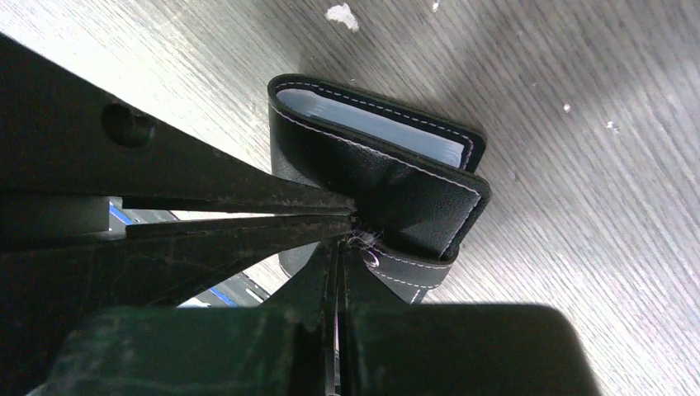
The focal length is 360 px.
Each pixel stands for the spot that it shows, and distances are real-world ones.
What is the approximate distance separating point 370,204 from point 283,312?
0.088m

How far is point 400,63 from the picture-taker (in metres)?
0.107

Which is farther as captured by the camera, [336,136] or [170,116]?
[170,116]

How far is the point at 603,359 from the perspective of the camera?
16.2 centimetres

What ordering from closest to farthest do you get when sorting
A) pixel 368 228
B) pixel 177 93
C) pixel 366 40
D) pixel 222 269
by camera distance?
1. pixel 222 269
2. pixel 366 40
3. pixel 368 228
4. pixel 177 93

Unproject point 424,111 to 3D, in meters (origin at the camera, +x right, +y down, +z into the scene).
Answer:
(0.025, -0.029, 0.112)

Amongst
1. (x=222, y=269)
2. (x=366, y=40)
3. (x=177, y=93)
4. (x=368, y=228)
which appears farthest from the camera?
(x=177, y=93)

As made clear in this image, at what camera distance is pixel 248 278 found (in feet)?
0.869

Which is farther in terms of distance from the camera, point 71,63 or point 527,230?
point 71,63

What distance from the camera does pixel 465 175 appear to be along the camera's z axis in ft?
0.336

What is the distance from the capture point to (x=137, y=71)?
0.157m

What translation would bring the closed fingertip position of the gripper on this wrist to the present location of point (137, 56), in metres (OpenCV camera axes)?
(-0.086, -0.080, 0.001)

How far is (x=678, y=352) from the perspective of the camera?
0.141 m

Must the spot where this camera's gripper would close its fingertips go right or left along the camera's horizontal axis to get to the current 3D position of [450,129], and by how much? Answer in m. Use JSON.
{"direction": "right", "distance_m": 0.035}

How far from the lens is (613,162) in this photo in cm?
10.1

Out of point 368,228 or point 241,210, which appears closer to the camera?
point 241,210

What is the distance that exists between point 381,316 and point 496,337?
11 millimetres

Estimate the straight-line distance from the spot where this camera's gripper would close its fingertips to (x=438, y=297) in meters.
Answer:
0.067

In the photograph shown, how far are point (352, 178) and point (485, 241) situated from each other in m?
0.063

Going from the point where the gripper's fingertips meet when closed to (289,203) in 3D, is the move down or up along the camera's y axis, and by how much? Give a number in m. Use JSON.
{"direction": "up", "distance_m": 0.018}

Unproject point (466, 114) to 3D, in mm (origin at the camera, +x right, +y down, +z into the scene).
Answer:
(37, -27, 109)

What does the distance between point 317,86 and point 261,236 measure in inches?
2.26

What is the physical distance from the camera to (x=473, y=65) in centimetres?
9.8

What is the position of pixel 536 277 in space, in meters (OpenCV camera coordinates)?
(0.078, 0.031, 0.144)

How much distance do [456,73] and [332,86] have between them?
3.9 cm

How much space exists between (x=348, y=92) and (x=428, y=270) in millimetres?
67

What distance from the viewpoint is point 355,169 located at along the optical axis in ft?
0.376
